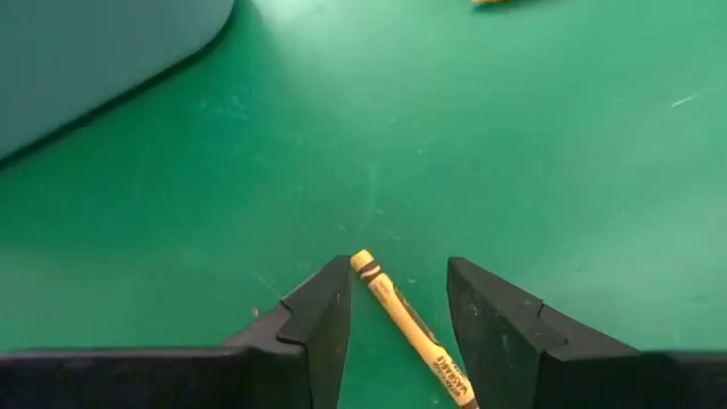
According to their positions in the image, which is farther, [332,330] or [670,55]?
[670,55]

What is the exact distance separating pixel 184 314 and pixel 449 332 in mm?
110

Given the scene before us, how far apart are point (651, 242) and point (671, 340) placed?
1.40 inches

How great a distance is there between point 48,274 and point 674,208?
271mm

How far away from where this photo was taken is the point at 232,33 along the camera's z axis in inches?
7.54

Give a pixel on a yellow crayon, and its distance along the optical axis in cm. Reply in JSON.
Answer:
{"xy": [410, 327], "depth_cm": 14.0}

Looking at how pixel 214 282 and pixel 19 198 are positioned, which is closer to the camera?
pixel 214 282

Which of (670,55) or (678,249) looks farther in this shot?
(670,55)

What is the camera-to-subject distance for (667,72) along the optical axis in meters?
0.158

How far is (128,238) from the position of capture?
16.8 cm

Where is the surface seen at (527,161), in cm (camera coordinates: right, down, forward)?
(6.8, -1.9, 15.5)

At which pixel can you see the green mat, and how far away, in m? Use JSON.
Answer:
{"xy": [512, 135], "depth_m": 0.159}

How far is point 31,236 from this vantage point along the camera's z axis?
0.572 feet

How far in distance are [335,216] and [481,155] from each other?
0.068 metres

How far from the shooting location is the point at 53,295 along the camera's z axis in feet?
0.540

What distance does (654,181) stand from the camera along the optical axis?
0.147 metres

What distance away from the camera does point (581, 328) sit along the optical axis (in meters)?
0.064

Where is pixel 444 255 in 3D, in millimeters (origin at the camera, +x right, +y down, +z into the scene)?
(32, 19, 149)

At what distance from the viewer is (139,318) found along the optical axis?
157 millimetres
